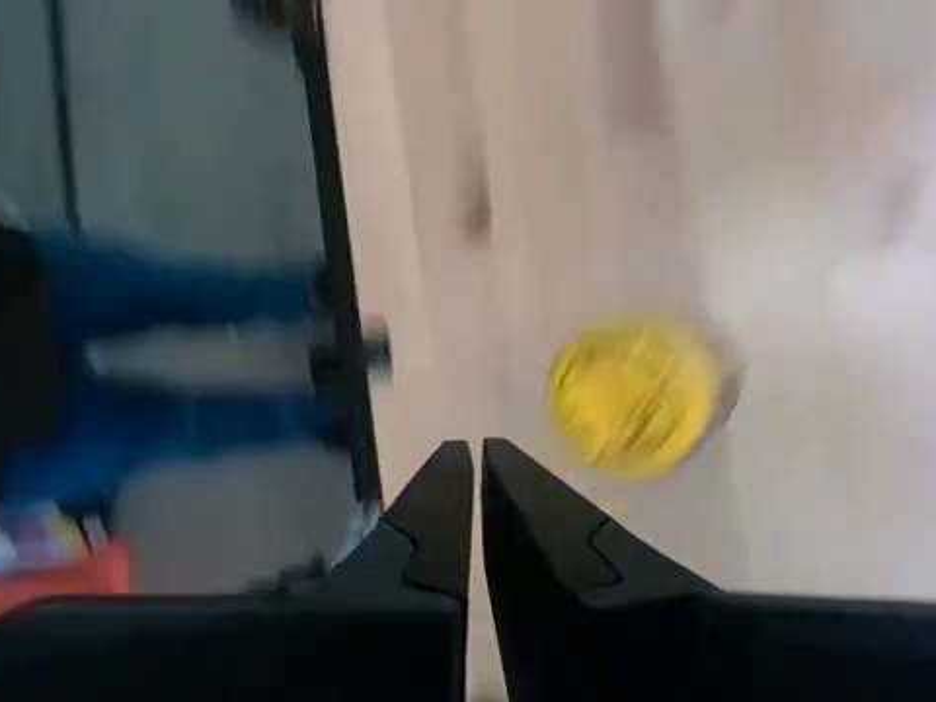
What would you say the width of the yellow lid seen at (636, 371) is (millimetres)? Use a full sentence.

The yellow lid seen at (636, 371) has a width of 49 millimetres.

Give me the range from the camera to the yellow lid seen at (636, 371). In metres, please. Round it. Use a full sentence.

The distance from the camera to the yellow lid seen at (636, 371) is 0.19 metres.

